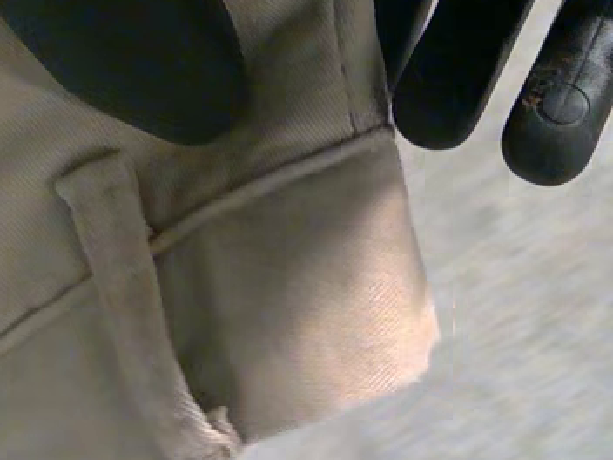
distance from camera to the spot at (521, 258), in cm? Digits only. 66.9
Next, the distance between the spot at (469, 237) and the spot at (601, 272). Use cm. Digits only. 12.8
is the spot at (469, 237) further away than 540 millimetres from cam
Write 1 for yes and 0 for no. 1
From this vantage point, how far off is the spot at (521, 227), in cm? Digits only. 66.8
